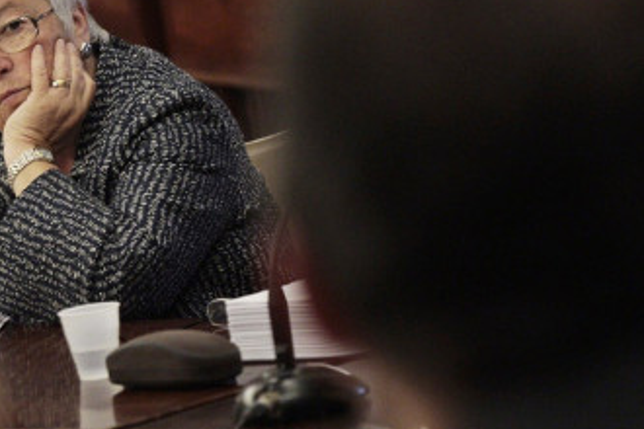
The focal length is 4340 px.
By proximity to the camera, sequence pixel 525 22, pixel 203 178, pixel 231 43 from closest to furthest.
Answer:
pixel 525 22 < pixel 203 178 < pixel 231 43

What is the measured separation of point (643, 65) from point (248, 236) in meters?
4.38

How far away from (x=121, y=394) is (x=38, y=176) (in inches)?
44.9

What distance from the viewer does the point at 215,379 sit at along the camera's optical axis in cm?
475

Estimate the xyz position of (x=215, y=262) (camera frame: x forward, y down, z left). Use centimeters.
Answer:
(585, 6, 14)

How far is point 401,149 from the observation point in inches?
61.4

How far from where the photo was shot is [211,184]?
5.81 metres

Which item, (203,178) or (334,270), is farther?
(203,178)

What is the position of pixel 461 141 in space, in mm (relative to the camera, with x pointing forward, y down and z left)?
(1540, -26, -49)

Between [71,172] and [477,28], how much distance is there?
179 inches

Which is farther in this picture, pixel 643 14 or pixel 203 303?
pixel 203 303

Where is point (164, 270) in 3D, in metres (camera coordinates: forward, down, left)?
(5.66, 0.07, 0.20)

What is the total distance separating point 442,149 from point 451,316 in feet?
0.27

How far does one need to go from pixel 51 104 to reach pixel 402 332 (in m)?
4.37

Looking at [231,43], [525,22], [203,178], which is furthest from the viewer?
[231,43]

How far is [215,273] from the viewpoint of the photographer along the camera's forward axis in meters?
5.85

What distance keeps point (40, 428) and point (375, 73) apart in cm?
307

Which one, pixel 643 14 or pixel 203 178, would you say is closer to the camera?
pixel 643 14

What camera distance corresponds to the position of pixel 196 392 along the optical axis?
4.73 metres

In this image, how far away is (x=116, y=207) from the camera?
5761mm

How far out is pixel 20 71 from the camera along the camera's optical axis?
614 centimetres

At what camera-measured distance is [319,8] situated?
1585 millimetres

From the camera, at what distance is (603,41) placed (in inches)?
60.1
